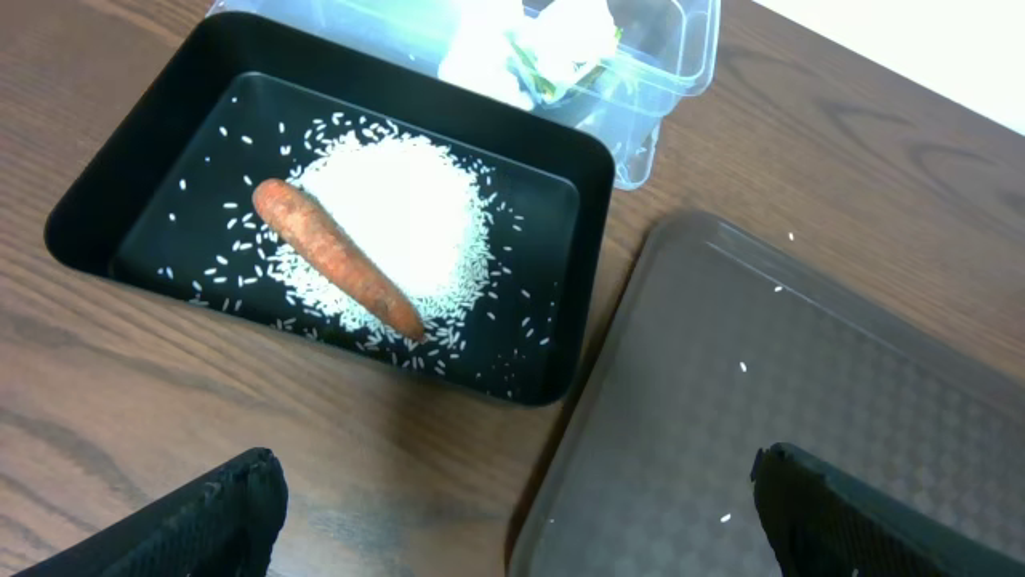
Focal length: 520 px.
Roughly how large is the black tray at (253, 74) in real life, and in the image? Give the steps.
Physical size ≈ 27.5 cm
Edges: (118, 128), (593, 272)
Size in the image = √((593 - 118)² + (272 - 128)²) = 496 px
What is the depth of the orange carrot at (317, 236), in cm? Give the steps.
Physical size ≈ 12.7 cm
Edges: (261, 183), (423, 336)
Size in the image = √((423 - 261)² + (336 - 183)²) = 223 px
Distance = focal length · physical size / size in the image = 520 · 12.7 / 223 = 29.6 cm
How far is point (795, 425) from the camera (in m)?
0.339
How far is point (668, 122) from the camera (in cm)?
42.8
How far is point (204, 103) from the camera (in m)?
0.331
